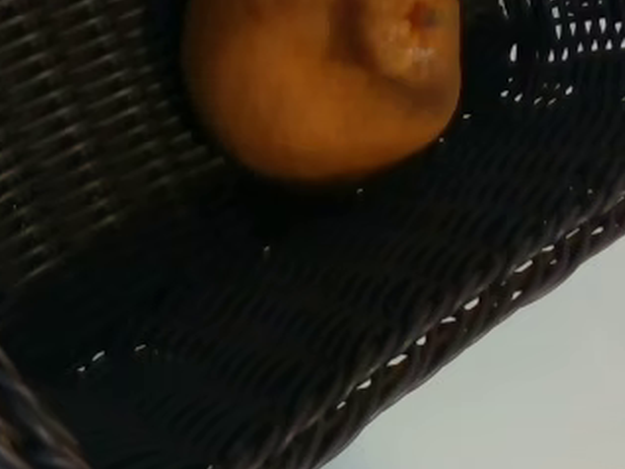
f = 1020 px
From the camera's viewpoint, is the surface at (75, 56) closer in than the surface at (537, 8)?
yes
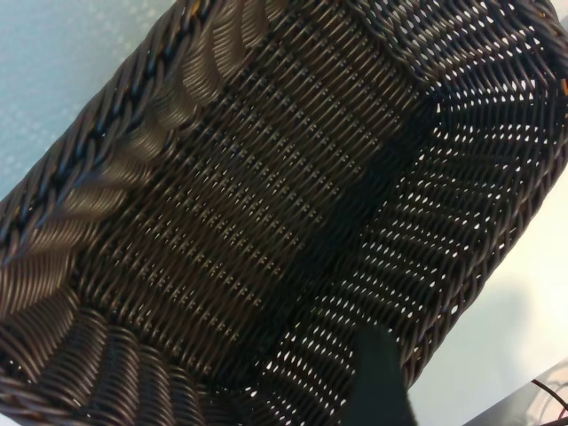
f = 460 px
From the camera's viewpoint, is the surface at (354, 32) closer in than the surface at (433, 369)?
yes
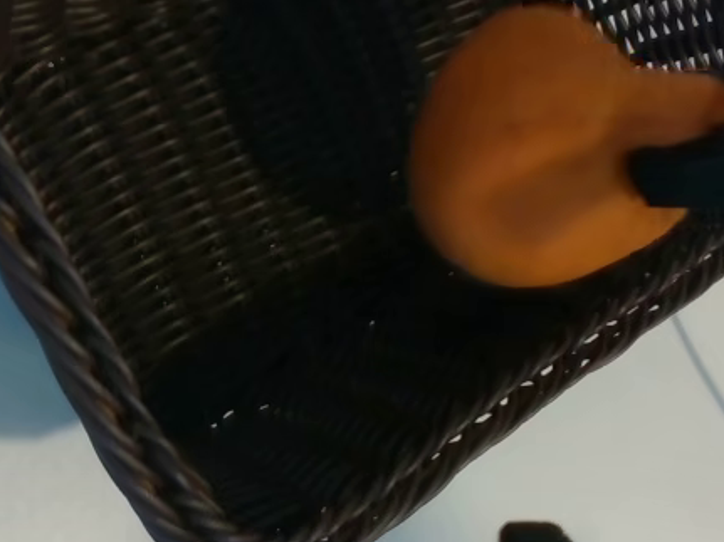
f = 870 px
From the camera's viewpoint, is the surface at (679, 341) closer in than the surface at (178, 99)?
no
